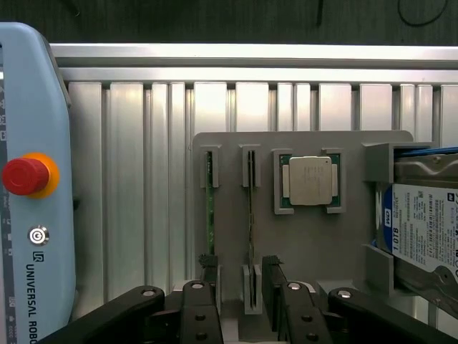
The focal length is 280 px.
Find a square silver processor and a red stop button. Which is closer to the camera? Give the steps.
Square silver processor: at (310, 172), depth ≈ 24.9 cm
Red stop button: at (24, 175), depth ≈ 20.9 cm
Depths: 20.9 < 24.9
Answer: red stop button
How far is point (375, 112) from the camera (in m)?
0.270
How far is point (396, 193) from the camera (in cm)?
22.7
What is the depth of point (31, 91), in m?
0.225
